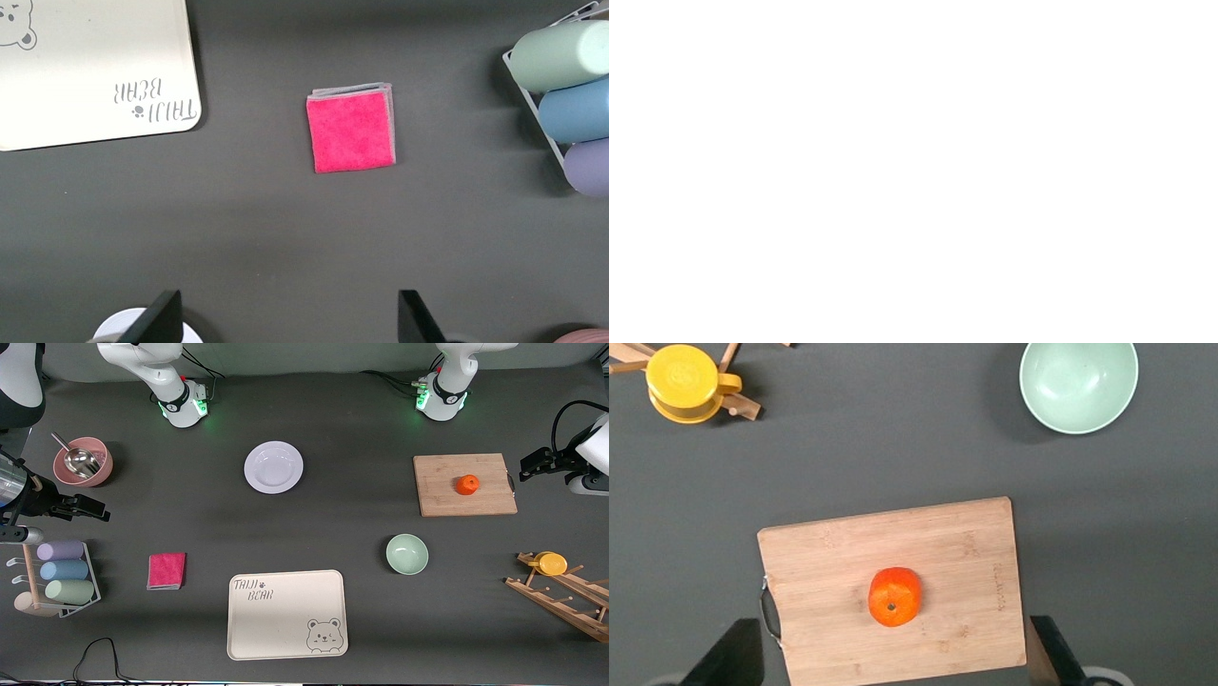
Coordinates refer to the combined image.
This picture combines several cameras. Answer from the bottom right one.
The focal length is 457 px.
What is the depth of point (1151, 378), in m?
0.565
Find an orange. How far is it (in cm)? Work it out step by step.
Position in the image: (894, 597)
Opposite edges: (894, 568), (894, 626)
Size in the image = 626 - 568 = 58 px
Physical size ≈ 7.2 cm
Distance from the camera = focal length * physical size / size in the image = 457 * 7.2 / 58 = 56.7 cm
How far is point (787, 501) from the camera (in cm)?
59.4
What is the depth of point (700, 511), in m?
0.596
